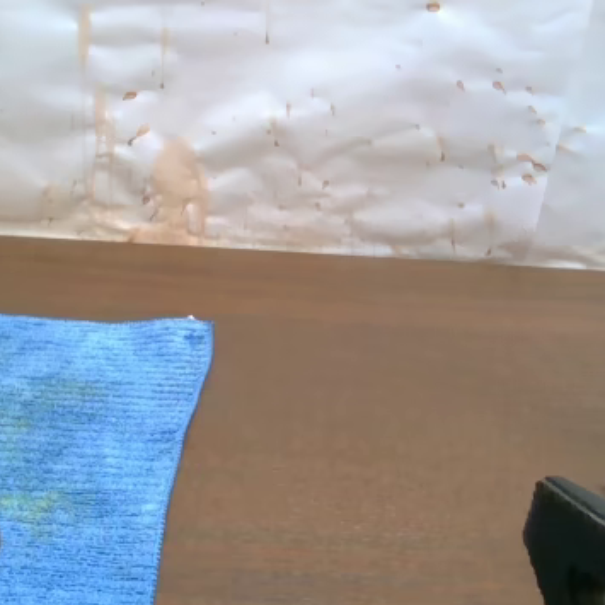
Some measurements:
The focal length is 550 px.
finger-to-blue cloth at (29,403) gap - 32.2 centimetres
